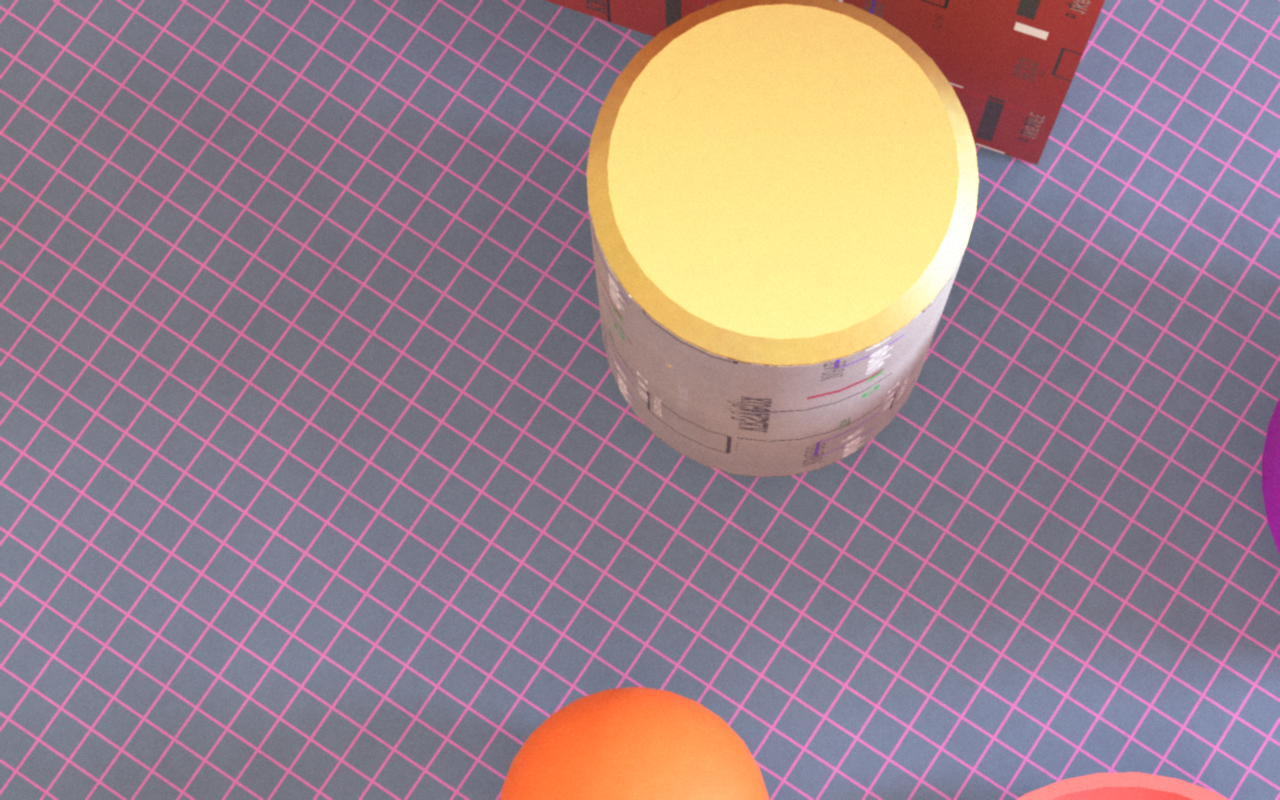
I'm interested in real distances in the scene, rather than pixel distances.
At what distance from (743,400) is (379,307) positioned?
11.8 centimetres

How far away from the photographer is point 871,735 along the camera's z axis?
58.4cm

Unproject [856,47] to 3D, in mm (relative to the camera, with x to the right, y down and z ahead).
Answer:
(41, -67, 504)

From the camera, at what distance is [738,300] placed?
493mm

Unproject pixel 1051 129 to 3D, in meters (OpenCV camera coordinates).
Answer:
(0.091, -0.060, 0.589)

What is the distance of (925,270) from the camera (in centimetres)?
49.4

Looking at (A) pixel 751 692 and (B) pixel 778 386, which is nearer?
(B) pixel 778 386

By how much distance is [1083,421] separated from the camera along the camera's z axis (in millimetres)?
599

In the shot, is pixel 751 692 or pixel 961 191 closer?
pixel 961 191

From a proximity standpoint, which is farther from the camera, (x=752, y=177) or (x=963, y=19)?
(x=963, y=19)

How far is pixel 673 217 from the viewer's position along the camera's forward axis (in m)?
0.497

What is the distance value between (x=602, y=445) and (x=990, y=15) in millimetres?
133

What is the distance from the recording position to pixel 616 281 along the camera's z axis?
50.2cm

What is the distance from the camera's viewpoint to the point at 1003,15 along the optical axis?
0.539 meters

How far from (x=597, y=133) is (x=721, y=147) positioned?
0.079 ft

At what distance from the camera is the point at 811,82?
0.503 metres

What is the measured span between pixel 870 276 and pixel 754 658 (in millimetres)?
125
